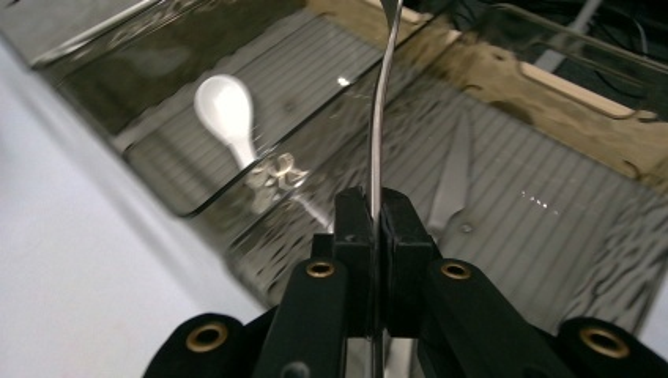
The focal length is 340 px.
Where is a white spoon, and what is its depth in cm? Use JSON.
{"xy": [224, 101], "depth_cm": 29.2}
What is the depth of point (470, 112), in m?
0.296
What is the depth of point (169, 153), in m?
0.288
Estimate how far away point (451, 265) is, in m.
0.070
